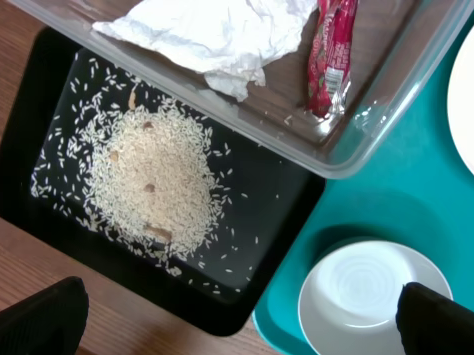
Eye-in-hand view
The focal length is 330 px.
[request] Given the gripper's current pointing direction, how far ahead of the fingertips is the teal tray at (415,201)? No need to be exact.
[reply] roughly 0.18 m
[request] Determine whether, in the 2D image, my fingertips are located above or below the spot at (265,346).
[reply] above
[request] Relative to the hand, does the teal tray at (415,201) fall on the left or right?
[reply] right
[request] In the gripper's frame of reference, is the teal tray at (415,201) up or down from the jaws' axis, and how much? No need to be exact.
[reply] down by 0.07 m
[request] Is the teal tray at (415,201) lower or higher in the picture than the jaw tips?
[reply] higher
